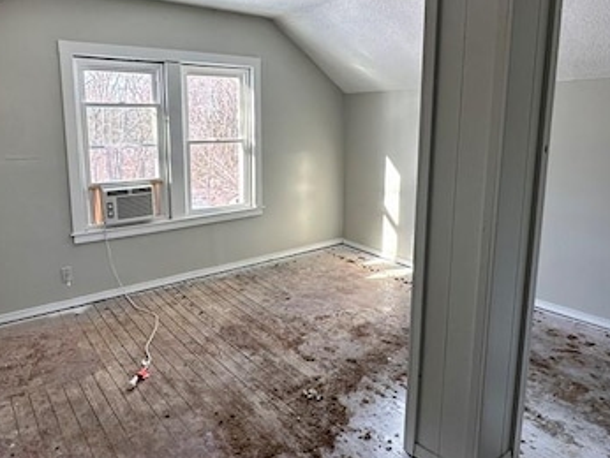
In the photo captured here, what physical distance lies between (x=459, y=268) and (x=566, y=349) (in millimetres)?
1724

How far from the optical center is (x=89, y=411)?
2409 mm

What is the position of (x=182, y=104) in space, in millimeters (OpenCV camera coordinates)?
(-1057, -1079, 3858)

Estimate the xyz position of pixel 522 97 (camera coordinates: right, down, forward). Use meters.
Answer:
(0.77, -0.47, 1.64)

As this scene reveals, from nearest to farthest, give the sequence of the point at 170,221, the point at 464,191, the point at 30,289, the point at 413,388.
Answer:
the point at 464,191 → the point at 413,388 → the point at 30,289 → the point at 170,221

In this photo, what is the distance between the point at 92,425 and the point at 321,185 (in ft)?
11.0

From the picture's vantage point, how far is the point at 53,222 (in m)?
3.41

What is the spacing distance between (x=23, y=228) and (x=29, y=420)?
4.94 ft

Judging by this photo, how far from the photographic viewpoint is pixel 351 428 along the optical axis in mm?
2325

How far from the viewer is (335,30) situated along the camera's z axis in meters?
3.90

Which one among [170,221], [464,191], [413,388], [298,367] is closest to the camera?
[464,191]

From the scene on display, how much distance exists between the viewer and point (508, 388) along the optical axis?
199 centimetres

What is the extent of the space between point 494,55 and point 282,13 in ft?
9.43

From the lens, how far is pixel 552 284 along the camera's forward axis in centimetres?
361

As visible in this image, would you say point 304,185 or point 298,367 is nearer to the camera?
point 298,367

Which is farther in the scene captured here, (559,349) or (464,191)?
(559,349)

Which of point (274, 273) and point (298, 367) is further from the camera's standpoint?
point (274, 273)

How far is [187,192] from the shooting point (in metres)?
4.09

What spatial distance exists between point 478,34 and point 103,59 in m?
2.92

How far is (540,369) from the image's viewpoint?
2819 millimetres

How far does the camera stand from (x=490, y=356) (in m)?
1.83

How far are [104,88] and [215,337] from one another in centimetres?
210

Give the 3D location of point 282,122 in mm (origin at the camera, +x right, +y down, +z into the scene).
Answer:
(-229, -1086, 4560)
